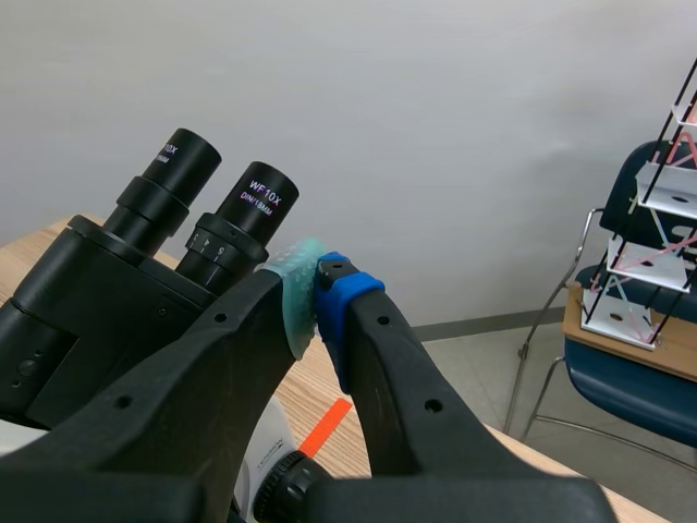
I need the actual distance from point (x=670, y=50) to point (x=622, y=382), not the on-screen one. Roughly is fine.

796 mm

I need the actual distance from point (x=85, y=244) to point (x=615, y=312), not the on-screen one. Roughly is fine.

1165 mm

I need the actual distance from point (x=410, y=160) to point (x=625, y=121), not the on-screen one. Roughly is fine.

577 mm

Is point (x=369, y=99) in front of point (x=85, y=244), as seen from the camera?

no

